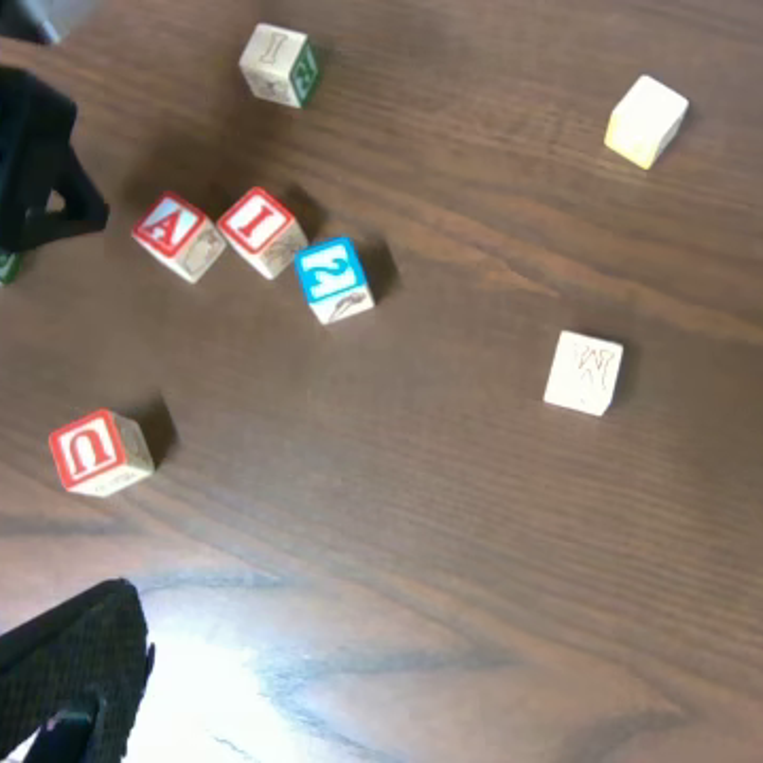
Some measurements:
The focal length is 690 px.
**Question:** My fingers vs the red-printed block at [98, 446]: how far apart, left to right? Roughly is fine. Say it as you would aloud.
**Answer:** Eighteen centimetres to the left.

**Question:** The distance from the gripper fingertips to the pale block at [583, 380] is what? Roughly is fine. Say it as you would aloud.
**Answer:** Twenty-four centimetres.

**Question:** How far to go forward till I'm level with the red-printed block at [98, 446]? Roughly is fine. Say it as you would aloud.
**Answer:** Twenty-one centimetres.

